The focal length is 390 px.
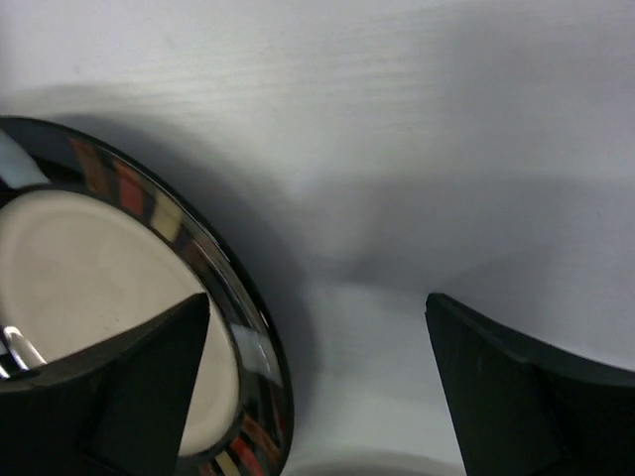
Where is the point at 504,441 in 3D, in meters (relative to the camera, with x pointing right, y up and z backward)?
(0.041, -0.045, -0.087)

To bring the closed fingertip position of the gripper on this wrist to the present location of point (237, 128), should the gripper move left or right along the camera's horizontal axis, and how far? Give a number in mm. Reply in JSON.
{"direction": "left", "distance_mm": 31}

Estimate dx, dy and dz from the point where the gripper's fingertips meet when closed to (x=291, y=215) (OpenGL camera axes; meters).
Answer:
(-0.010, 0.033, -0.007)

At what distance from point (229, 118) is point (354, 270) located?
7.6 cm

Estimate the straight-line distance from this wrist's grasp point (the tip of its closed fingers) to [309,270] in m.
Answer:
0.019

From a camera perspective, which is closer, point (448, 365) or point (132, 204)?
point (448, 365)

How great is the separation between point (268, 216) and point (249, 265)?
0.026 meters

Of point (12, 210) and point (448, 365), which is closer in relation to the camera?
point (448, 365)

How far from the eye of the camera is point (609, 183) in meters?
0.119

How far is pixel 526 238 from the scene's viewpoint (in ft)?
0.433

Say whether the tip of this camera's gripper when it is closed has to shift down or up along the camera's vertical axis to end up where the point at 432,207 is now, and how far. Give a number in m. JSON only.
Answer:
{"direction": "up", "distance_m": 0.035}

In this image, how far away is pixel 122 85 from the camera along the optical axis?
0.158 m

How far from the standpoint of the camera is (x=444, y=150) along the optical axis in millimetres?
130

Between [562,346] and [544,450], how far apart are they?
0.084m

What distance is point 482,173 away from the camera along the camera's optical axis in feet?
0.422

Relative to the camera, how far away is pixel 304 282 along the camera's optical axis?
0.544 feet

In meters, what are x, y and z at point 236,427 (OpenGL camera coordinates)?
(-0.044, -0.097, -0.200)

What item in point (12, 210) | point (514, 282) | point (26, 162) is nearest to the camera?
point (514, 282)

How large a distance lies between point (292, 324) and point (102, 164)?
103 mm

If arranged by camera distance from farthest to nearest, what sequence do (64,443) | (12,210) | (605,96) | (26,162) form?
(12,210), (26,162), (605,96), (64,443)

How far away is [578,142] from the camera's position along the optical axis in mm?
117

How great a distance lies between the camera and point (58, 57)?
0.163 metres

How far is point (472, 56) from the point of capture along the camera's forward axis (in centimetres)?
11.7

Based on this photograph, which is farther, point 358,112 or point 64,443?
point 358,112

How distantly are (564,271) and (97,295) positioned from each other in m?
0.220

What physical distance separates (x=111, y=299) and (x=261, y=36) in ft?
0.515

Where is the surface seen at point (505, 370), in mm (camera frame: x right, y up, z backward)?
(41, -29, -86)
